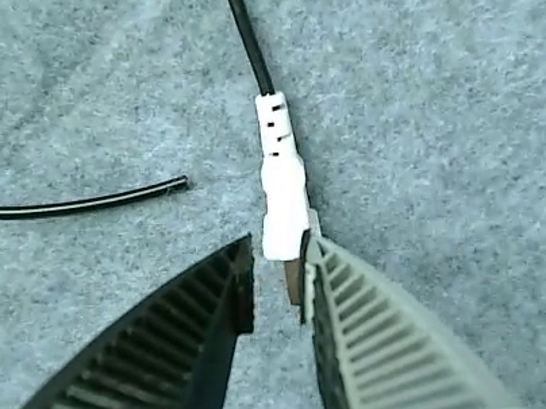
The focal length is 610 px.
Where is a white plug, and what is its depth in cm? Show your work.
Location: (288, 216)
Opposite edges: (260, 177), (305, 175)
Apparent size = sqrt((305 - 260)^2 + (177 - 175)^2) = 45 px
Physical size ≈ 1.1 cm
Depth = focal length * physical size / apparent size = 610 * 1.1 / 45 = 14.9 cm
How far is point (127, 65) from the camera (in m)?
0.152
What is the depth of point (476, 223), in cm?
16.3
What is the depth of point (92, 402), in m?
0.084
